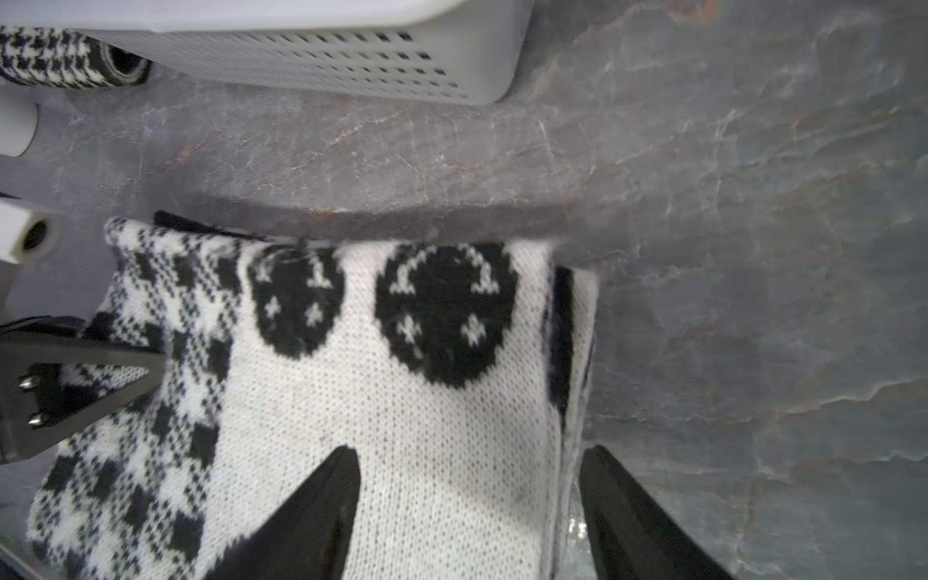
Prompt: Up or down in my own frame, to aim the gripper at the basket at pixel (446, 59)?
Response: up

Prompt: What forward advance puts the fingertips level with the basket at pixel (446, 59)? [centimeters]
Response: 9.4 centimeters

